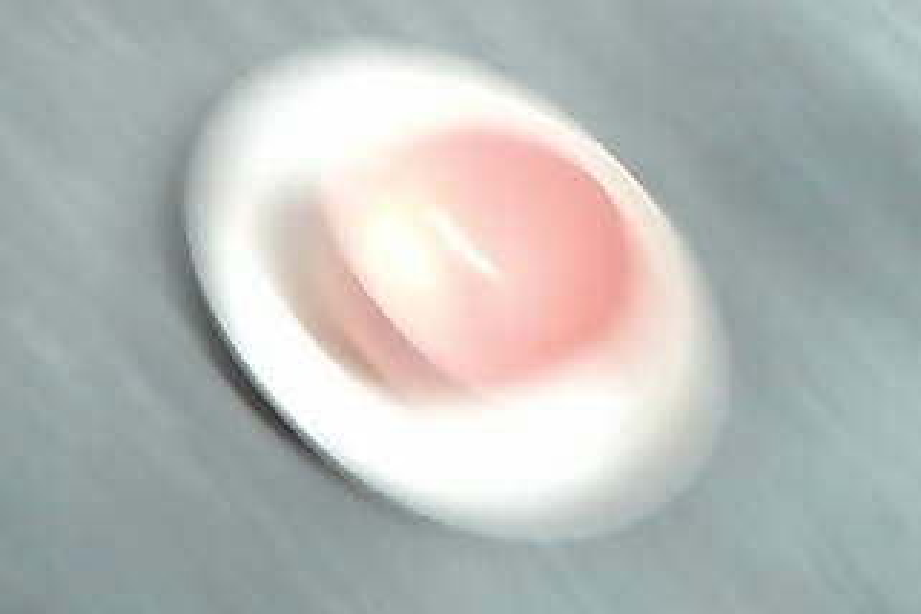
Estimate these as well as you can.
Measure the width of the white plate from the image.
232 mm
